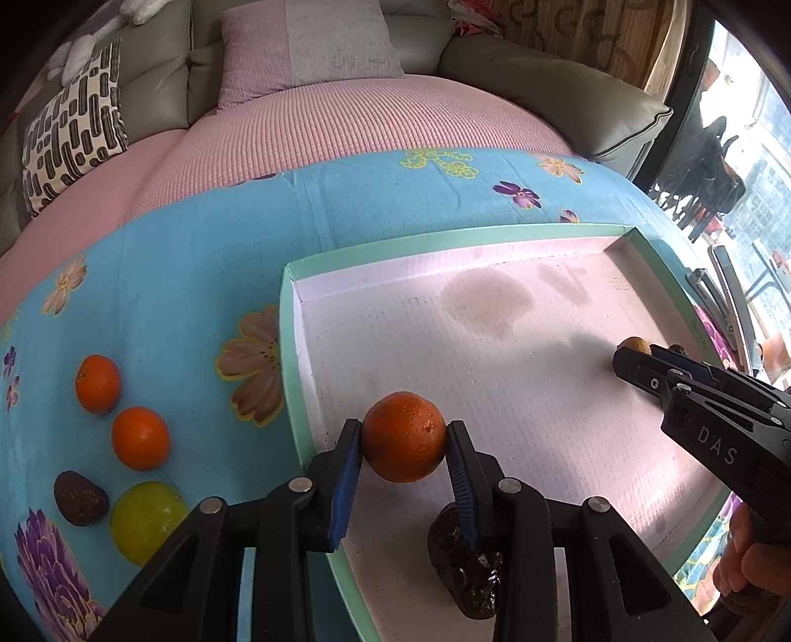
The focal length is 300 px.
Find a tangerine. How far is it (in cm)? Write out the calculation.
Pixel: (405, 431)
Edge pixels: (403, 391), (403, 482)
Size in the image = 482 − 391 = 91 px
Physical size ≈ 3.4 cm
Depth = focal length × physical size ÷ size in the image = 300 × 3.4 ÷ 91 = 11.2 cm
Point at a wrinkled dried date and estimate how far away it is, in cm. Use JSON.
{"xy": [470, 576], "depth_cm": 8.3}
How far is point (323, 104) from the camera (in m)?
0.34
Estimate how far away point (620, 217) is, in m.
0.26
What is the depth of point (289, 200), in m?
0.22
